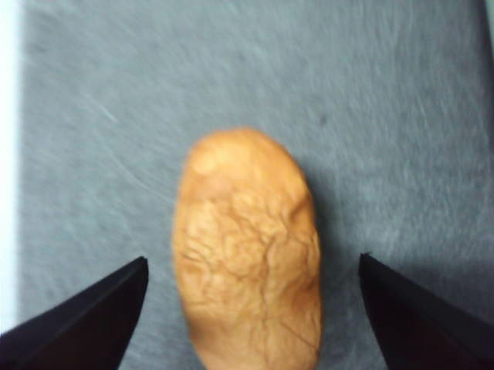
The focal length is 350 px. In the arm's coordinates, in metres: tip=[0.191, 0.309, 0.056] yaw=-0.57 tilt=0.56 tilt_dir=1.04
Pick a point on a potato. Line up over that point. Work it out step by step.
Potato: pixel (247, 254)
Spot straight below the gripper: (255, 267)
Gap right in the image ≈ -0.003 m
Gap up in the image ≈ 0.005 m
Image right, in the arm's axes = (cos(yaw), sin(yaw)) = (cos(-0.57), sin(-0.57)) = (0.842, -0.540)
Image up, in the arm's axes = (-sin(yaw), cos(yaw)) = (0.540, 0.842)
Move = gap right · image right + gap up · image up = -0.003 · (0.842, -0.540) + 0.005 · (0.540, 0.842) = (0.000, 0.006) m
New position = tip + move = (0.191, 0.309) + (0.000, 0.006) = (0.191, 0.315) m
Length of the move = √(0.000² + 0.006²) = 0.006 m
Lined up before moving (within 0.02 m)? 0.006 < 0.02, so yes
